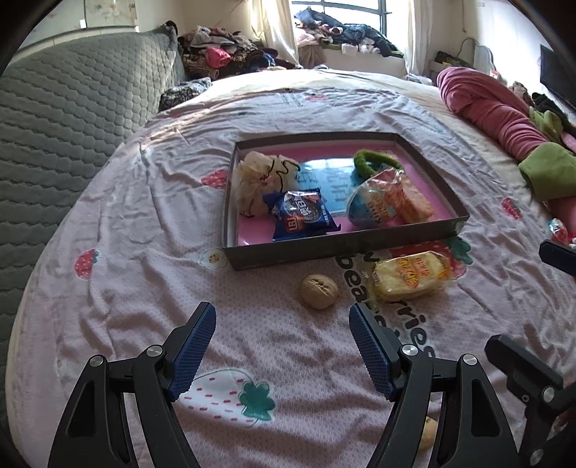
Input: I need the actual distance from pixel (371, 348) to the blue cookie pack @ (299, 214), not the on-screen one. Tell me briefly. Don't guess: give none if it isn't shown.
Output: It's about 6.6 inches.
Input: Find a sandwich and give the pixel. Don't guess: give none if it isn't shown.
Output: none
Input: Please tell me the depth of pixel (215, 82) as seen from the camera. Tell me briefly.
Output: Roughly 43.7 inches from the viewpoint.
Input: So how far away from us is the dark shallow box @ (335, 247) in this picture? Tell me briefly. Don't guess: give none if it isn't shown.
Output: The depth is 8.7 inches.
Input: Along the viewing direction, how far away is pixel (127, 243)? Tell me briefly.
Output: Roughly 10.1 inches.
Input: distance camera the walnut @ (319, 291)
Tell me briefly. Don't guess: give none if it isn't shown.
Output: I'd estimate 7.4 inches.
